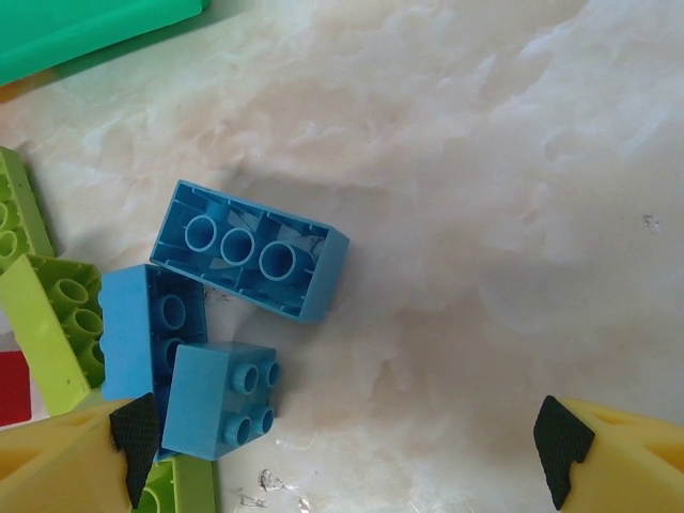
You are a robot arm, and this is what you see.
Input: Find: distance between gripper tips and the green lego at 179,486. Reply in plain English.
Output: The gap between the jaw tips and the green lego at 179,486 is about 8 cm.
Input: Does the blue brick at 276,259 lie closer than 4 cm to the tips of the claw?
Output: No
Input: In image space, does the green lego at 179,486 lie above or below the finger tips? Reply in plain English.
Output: In the image, the green lego at 179,486 is below the finger tips.
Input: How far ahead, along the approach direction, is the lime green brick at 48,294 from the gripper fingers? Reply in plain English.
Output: Along the tool axis, the lime green brick at 48,294 sits beyond the tool tip by 7 cm.
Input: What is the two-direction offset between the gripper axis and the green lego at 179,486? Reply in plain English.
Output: To line the gripper up with the green lego at 179,486 in its own frame, it should move 5 cm left and 5 cm down.
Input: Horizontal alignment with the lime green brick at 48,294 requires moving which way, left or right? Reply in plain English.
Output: With respect to the fingers, the lime green brick at 48,294 is located on the left.
